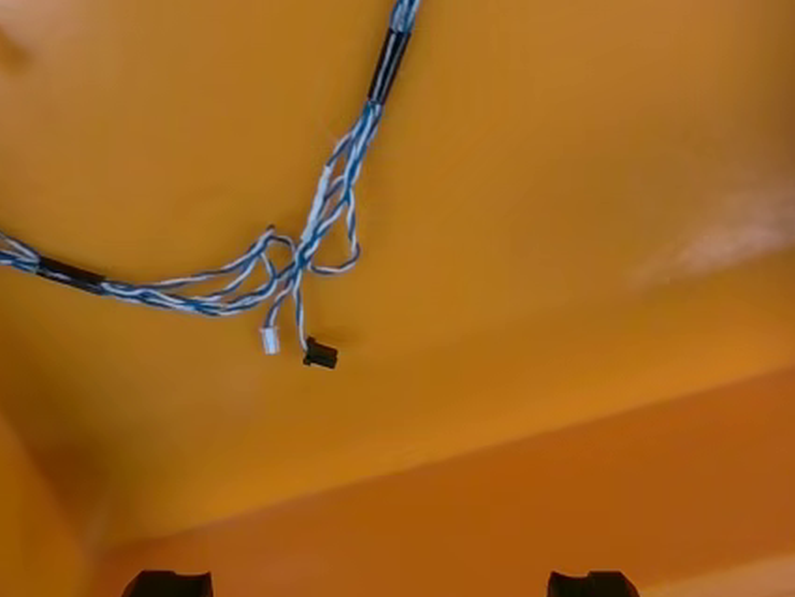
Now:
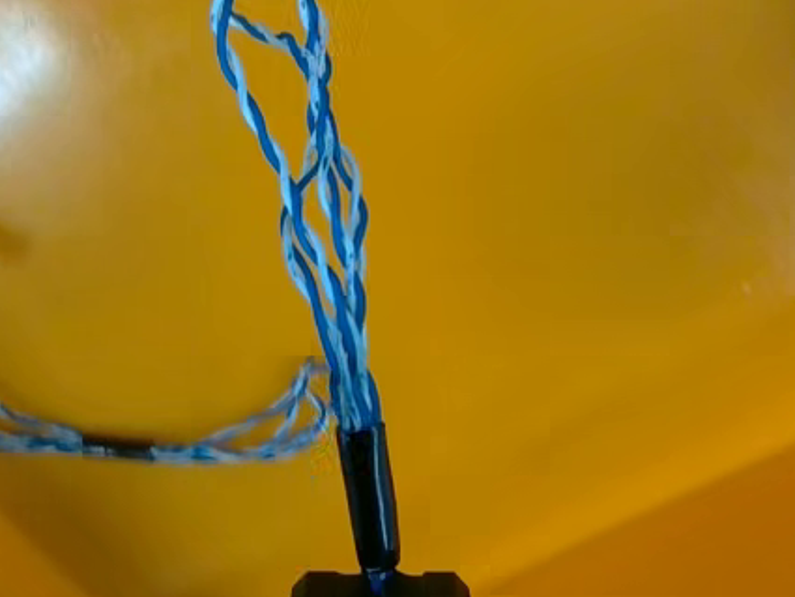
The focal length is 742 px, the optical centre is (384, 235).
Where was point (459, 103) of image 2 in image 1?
[459, 23]
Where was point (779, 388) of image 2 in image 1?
[666, 345]
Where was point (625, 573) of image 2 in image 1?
[502, 481]
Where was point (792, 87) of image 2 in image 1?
[736, 80]
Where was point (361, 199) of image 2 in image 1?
moved
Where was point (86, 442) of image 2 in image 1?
[43, 264]
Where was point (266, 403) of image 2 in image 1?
[219, 264]
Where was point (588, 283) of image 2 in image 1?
[530, 213]
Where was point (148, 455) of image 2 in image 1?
[98, 288]
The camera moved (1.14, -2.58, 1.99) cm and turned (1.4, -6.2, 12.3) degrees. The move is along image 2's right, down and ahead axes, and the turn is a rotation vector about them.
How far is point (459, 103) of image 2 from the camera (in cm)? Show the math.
Same point in image 1: (459, 23)
Lens distortion: small
Without the rotation = (459, 23) rotated by (-1.4, 6.2, -12.3) degrees = (494, 20)
Shift in y = 20 - 103 = -83 px
Pixels from centre = 20 - 235 = -215 px
Depth = (focal length * move down - pixels from centre * move ahead) / shift = (742 * (-2.58) - (-215) * 1.99) / (-83) = (-1914.36 - (-427.85)) / (-83) = -1486.51 / (-83) = 17.9 cm
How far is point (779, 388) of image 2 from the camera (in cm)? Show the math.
Same point in image 1: (666, 345)
Lens distortion: small
Without the rotation = (666, 345) rotated by (-1.4, 6.2, -12.3) degrees = (783, 295)
Shift in y = 295 - 388 = -93 px
Pixels from centre = 295 - 235 = 60 px
Depth = (focal length * move down - pixels from centre * move ahead) / shift = (742 * (-2.58) - 60 * 1.99) / (-93) = (-1914.36 - 119.4) / (-93) = -2033.76 / (-93) = 21.9 cm
